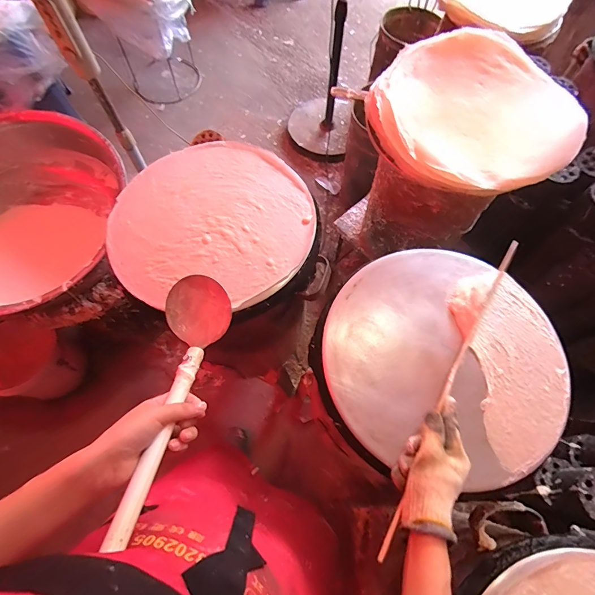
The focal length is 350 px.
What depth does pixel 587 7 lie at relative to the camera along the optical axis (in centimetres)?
163.3

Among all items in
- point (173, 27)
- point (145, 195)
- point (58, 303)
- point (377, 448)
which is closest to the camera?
point (377, 448)

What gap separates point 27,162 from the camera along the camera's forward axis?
3.198 feet

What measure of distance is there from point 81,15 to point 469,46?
192.2 cm

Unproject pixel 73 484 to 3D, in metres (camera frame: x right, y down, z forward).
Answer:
(-0.205, 0.171, 0.324)

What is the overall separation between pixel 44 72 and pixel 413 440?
6.652ft

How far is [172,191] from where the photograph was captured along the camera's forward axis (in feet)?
2.258

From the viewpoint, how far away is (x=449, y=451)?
0.436m

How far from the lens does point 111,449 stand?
1.128 ft

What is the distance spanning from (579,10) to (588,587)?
7.550 ft

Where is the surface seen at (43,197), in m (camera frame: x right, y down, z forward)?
(-0.723, -0.286, 1.010)

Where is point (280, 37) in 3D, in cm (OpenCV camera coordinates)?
(-10.5, -157.5, 214.9)

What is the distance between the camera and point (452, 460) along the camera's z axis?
1.381ft

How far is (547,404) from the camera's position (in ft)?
1.743

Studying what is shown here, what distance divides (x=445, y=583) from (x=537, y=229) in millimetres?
895

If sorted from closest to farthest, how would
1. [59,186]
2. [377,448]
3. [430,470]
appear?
[430,470] → [377,448] → [59,186]

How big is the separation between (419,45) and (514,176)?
1.169 feet

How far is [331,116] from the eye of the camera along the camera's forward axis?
5.763 feet

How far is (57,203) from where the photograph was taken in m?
1.015

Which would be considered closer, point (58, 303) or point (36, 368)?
point (58, 303)

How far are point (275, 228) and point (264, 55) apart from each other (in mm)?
1883

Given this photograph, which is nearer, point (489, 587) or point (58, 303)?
point (489, 587)

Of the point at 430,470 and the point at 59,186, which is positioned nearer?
the point at 430,470
